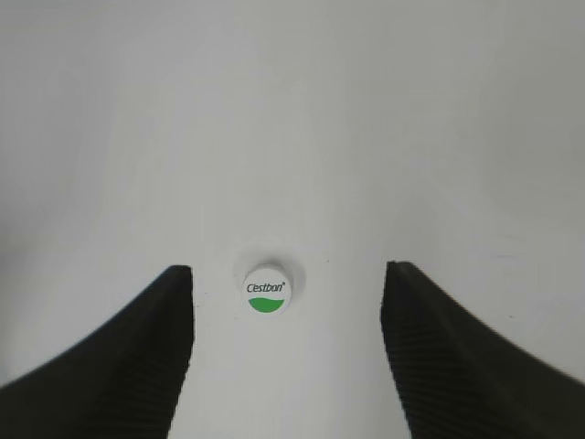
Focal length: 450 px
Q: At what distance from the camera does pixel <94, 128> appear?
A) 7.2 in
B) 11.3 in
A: B
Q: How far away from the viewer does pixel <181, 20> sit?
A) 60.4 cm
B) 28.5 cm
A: B
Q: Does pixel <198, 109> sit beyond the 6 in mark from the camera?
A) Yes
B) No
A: A
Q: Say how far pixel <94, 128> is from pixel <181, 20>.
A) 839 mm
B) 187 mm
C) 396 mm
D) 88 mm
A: D
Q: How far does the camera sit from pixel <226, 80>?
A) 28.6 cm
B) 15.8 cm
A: A
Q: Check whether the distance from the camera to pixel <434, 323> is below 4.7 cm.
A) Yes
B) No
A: B
